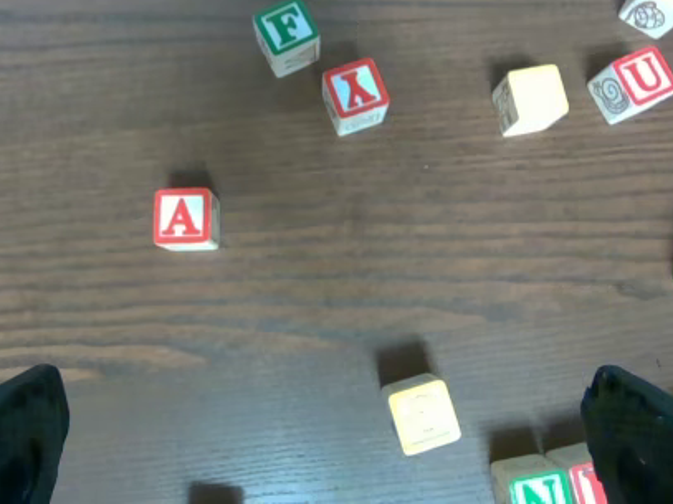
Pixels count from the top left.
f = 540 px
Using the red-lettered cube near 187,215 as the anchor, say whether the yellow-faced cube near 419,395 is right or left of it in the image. Right
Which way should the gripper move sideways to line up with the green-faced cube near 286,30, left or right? Left
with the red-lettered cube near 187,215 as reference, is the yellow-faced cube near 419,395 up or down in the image Down
